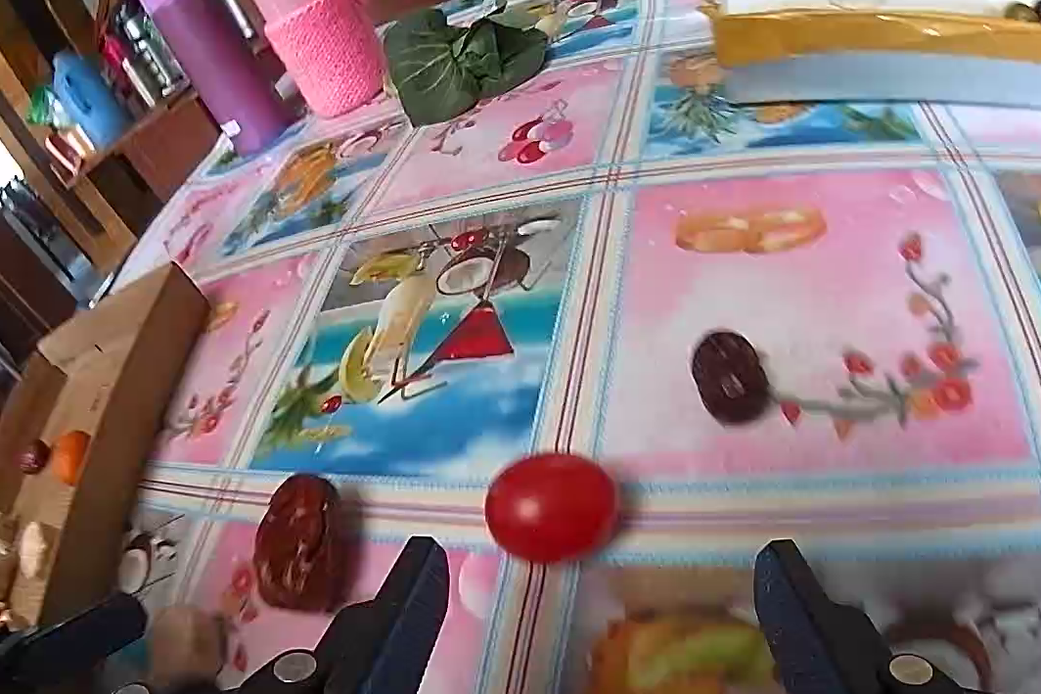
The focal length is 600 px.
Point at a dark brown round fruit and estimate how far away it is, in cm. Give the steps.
Position in the image: (730, 375)
Edges: (713, 331), (746, 422)
Apparent size = √((746 - 713)² + (422 - 331)²) = 97 px
Physical size ≈ 2.7 cm
Depth = focal length · physical size / apparent size = 600 · 2.7 / 97 = 16.7 cm
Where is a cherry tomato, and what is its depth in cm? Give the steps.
Position in the image: (550, 508)
Edges: (484, 508), (617, 508)
Apparent size = 617 - 484 = 133 px
Physical size ≈ 3.2 cm
Depth = focal length · physical size / apparent size = 600 · 3.2 / 133 = 14.4 cm
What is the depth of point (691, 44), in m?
0.313
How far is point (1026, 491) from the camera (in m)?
0.124
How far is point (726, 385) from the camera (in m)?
0.154
